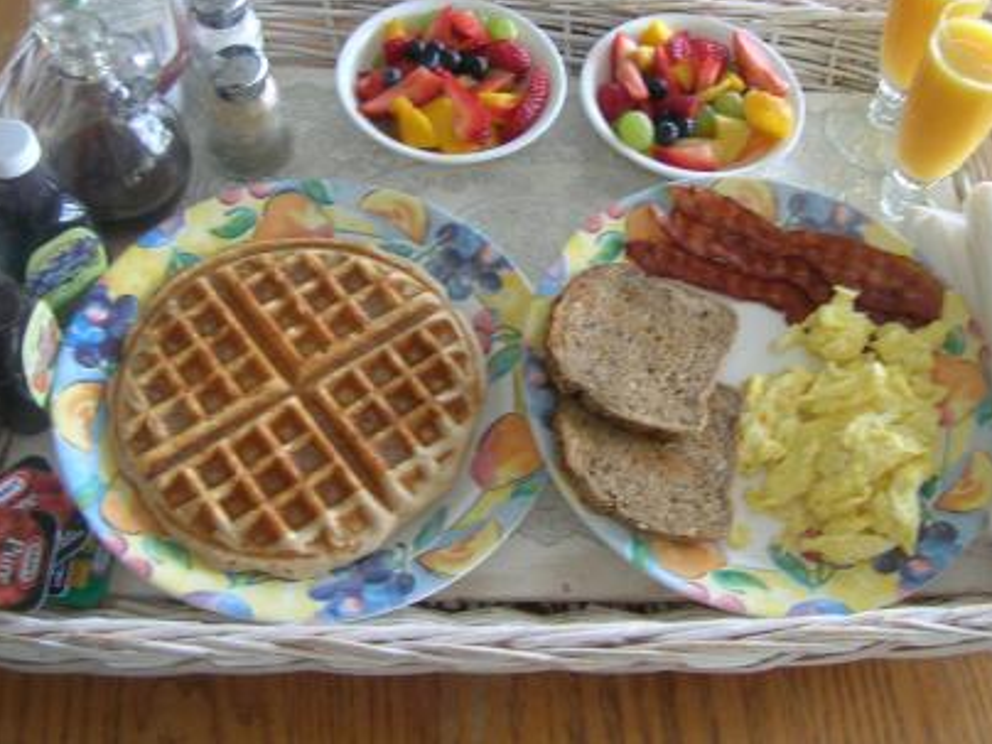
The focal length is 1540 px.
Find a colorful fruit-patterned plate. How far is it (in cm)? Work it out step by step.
Location: (430, 534)
Opposite edges: (52, 391), (524, 411)
Size in pixels = sqrt((524 - 52)**2 + (411 - 391)**2) = 472 px
Physical size ~ 25.0 cm
Distance = focal length * physical size / size in pixels = 1540 * 25.0 / 472 = 81.6 cm
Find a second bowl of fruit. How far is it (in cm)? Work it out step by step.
Location: (450, 79)
Opposite edges: (337, 72), (565, 87)
Size in pixels = sqrt((565 - 337)**2 + (87 - 72)**2) = 228 px
Physical size ~ 14.1 cm
Distance = focal length * physical size / size in pixels = 1540 * 14.1 / 228 = 95.2 cm
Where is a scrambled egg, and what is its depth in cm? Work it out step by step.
Location: (845, 433)
Opposite edges: (823, 558), (855, 295)
Size in pixels = sqrt((855 - 823)**2 + (558 - 295)**2) = 265 px
Physical size ~ 13.8 cm
Distance = focal length * physical size / size in pixels = 1540 * 13.8 / 265 = 80.2 cm
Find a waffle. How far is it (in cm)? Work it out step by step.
Location: (293, 403)
Opposite edges: (121, 457), (475, 344)
Size in pixels = sqrt((475 - 121)**2 + (457 - 344)**2) = 372 px
Physical size ~ 20.0 cm
Distance = focal length * physical size / size in pixels = 1540 * 20.0 / 372 = 82.8 cm
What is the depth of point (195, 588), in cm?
75.8
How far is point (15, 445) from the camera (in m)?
0.83
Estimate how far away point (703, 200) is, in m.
0.89
